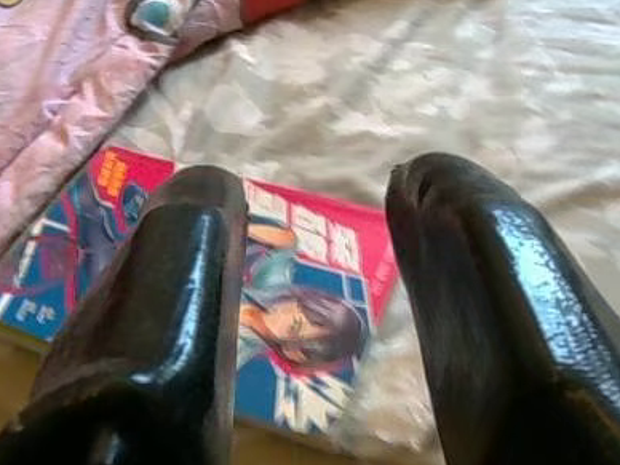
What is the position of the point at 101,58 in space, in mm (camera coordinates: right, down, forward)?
(-150, -125, 469)

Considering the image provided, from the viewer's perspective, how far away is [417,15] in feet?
1.790

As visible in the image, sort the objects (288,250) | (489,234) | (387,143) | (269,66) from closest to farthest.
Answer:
(489,234) → (288,250) → (387,143) → (269,66)

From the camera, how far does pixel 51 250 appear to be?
0.359 meters

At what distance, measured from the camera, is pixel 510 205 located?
7.4 cm

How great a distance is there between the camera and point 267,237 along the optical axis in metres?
0.361

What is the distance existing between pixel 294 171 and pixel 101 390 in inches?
13.79

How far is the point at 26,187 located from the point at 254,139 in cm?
14.8

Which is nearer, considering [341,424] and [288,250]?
[341,424]

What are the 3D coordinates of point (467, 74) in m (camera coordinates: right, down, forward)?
(0.118, -0.118, 0.486)

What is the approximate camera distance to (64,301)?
1.090 feet

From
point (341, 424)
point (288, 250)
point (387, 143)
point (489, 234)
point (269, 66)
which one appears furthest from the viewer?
point (269, 66)

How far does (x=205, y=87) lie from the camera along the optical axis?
18.92 inches

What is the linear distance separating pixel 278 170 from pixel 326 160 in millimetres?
32

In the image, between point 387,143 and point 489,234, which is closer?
point 489,234

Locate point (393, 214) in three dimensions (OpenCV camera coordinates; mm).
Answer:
(13, -3, 102)

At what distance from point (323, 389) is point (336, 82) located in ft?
0.871

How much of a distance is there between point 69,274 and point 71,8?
248 millimetres

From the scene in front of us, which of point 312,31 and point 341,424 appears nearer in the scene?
point 341,424

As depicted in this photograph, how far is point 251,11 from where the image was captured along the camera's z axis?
52.9cm

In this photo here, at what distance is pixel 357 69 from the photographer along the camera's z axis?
1.622 ft

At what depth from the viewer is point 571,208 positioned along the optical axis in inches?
15.16

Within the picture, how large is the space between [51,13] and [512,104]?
13.69 inches
